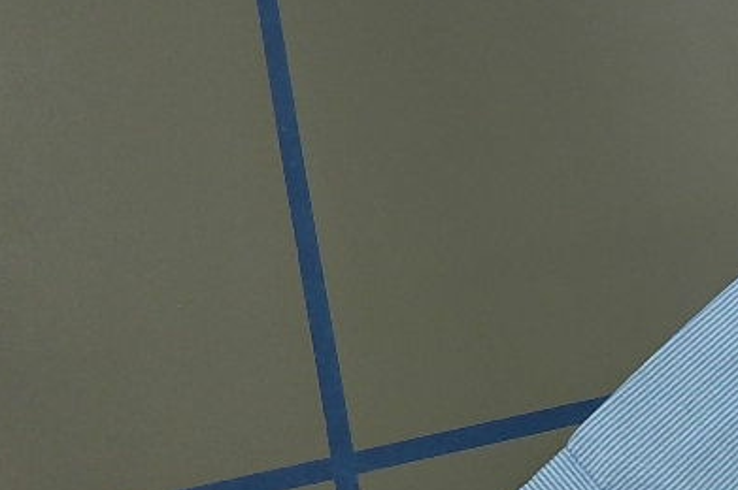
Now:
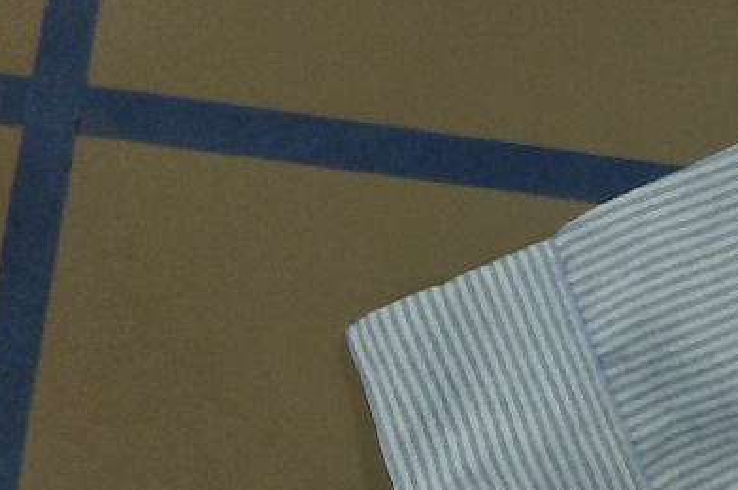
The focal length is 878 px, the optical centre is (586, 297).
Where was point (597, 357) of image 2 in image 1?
[602, 489]
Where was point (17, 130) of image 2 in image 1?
[332, 481]
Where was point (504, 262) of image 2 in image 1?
[550, 463]
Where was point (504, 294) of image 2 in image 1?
[554, 477]
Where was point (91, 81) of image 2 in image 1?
[355, 449]
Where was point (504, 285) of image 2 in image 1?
[553, 473]
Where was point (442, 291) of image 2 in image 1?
[529, 484]
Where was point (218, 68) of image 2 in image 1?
[405, 425]
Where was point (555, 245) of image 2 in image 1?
[568, 449]
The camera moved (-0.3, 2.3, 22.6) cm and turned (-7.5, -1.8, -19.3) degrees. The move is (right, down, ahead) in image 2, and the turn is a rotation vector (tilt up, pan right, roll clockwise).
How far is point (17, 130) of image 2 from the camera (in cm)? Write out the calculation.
Same point in image 1: (332, 481)
Lens distortion: small
Corrected for the turn = (332, 481) rotated by (7.5, 1.8, 19.3) degrees = (338, 277)
Shift in x = 338 − 17 = 321 px
Pixels from centre = 338 − 586 = -248 px
Depth = (focal length × move right − pixels from centre × move ahead) / shift = (878 × (-0.3) − (-248) × 22.6) / 321 = (-263.4 − (-5604.8)) / 321 = 5341.4 / 321 = 16.6 cm
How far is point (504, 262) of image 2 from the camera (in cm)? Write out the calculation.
Same point in image 1: (550, 463)
Lens distortion: small
Corrected for the turn = (550, 463) rotated by (7.5, 1.8, 19.3) degrees = (544, 332)
Shift in y = 332 − 262 = 70 px
Pixels from centre = 332 − 297 = 35 px
Depth = (focal length × move down − pixels from centre × move ahead) / shift = (878 × 2.3 − 35 × 22.6) / 70 = (2019.4 − 791) / 70 = 1228.4 / 70 = 17.5 cm
